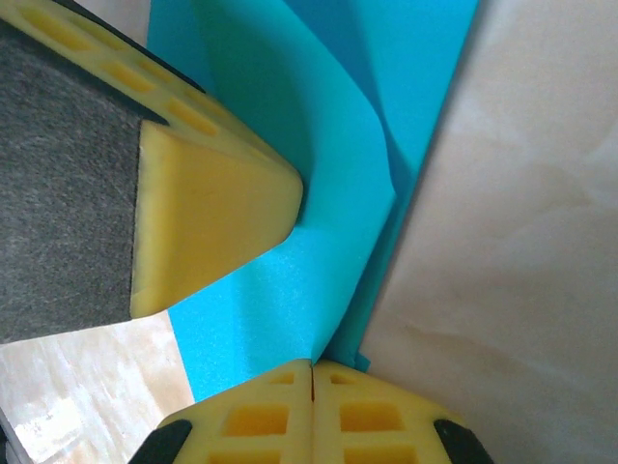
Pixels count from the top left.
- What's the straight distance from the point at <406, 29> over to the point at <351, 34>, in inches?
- approx. 0.5 in
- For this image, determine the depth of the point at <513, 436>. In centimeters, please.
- approx. 6.8 cm
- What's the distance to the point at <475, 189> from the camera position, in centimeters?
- approx. 6.6 cm
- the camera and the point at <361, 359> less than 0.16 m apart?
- yep
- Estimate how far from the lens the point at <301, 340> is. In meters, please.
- approx. 0.094 m
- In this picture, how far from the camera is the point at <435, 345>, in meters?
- approx. 0.075 m
